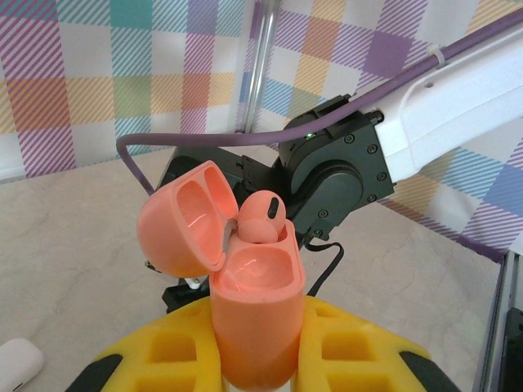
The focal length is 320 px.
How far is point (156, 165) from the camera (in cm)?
69.5
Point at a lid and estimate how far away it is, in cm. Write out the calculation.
Pixel: (184, 233)
Opposite edges: (167, 185), (216, 270)
Size in pixels = sqrt((216 - 167)^2 + (270 - 185)^2) = 98 px
True size ≈ 2.1 cm
Depth = focal length * true size / size in pixels = 320 * 2.1 / 98 = 6.9 cm
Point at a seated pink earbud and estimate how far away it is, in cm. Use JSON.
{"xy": [262, 212], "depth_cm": 9.5}
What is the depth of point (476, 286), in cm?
54.5
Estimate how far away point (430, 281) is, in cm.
53.2
